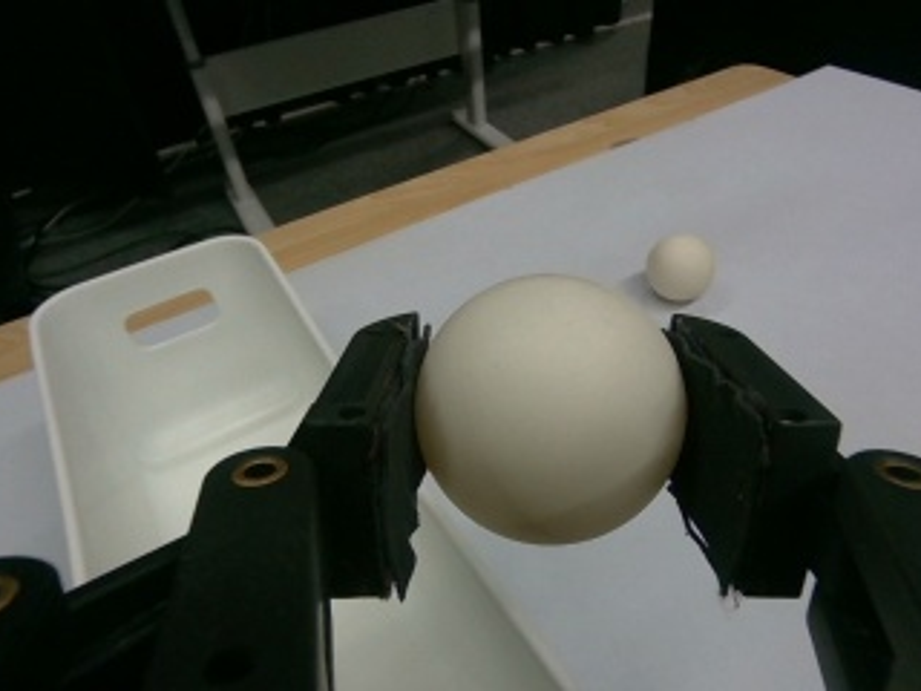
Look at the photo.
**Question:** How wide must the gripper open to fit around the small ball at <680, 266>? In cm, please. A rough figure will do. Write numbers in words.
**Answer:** four centimetres

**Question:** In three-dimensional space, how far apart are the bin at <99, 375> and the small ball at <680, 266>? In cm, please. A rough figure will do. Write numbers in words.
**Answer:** thirty-one centimetres

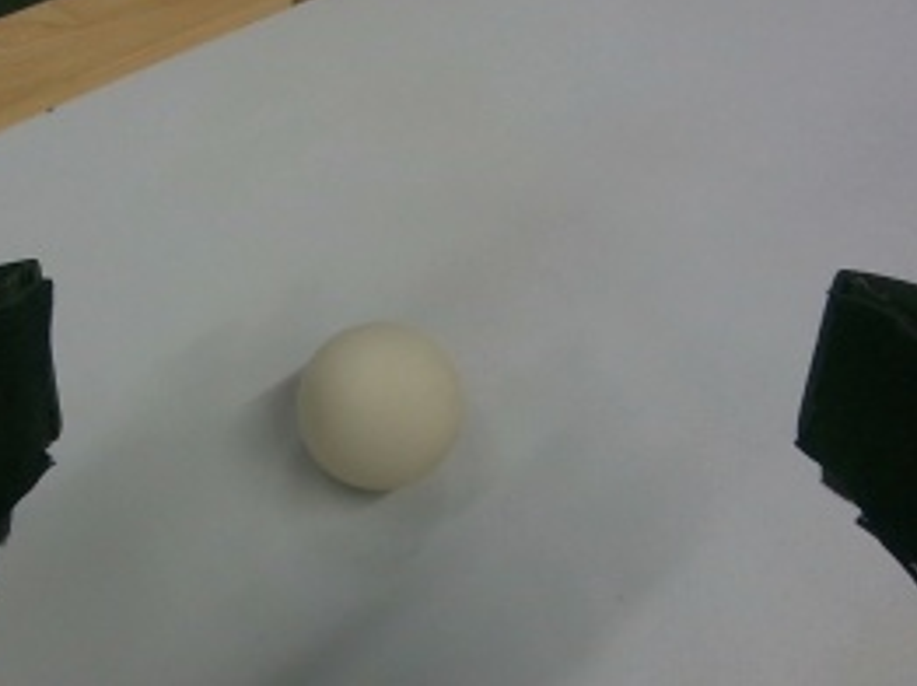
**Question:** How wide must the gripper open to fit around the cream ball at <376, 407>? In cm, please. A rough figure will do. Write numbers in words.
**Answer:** four centimetres

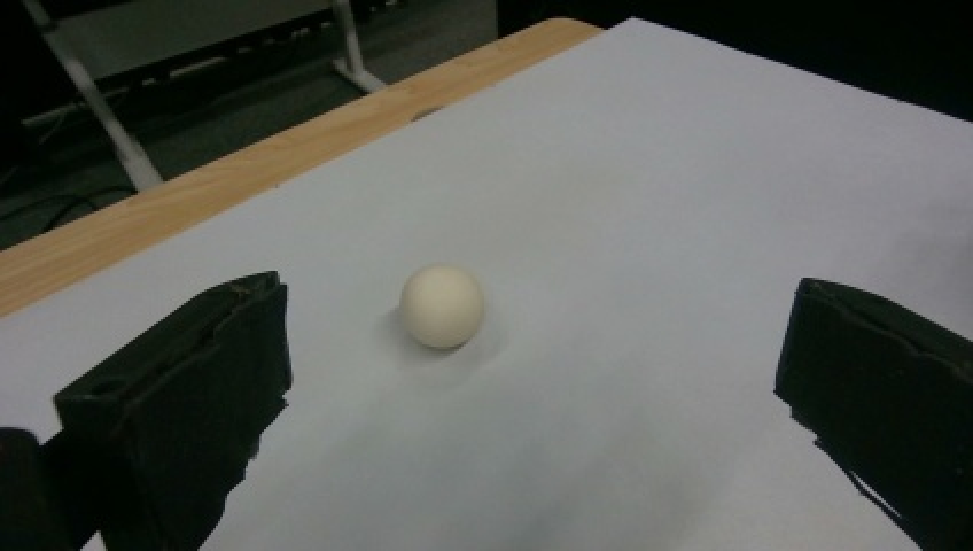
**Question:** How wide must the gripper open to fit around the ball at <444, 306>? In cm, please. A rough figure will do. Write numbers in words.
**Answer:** four centimetres

